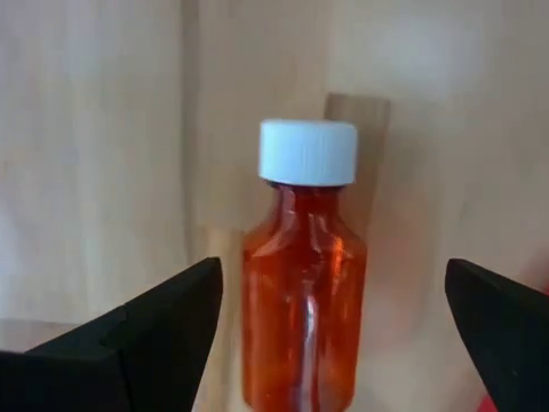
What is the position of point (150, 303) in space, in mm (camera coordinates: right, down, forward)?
(-25, 20, 76)

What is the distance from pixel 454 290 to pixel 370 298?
5.4 cm

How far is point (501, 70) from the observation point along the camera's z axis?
0.12m

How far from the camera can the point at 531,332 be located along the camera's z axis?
0.07 m

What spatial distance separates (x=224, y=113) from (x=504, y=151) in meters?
0.10

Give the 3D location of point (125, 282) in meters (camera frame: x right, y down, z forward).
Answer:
(-0.061, 0.031, 0.157)

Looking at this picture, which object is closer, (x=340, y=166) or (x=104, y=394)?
(x=104, y=394)

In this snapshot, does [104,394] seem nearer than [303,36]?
Yes

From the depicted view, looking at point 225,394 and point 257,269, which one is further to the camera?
point 225,394

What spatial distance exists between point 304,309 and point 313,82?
7.6 centimetres

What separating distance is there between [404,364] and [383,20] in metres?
0.14

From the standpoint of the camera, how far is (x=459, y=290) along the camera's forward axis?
9.5cm

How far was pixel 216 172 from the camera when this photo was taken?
140 millimetres

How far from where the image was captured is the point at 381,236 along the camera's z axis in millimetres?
141

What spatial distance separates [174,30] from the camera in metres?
0.13

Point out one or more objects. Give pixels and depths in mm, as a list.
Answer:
- small red bottle (304, 291): 110 mm

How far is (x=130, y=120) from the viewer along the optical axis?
13.8cm

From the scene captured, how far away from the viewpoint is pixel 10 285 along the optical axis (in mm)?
162
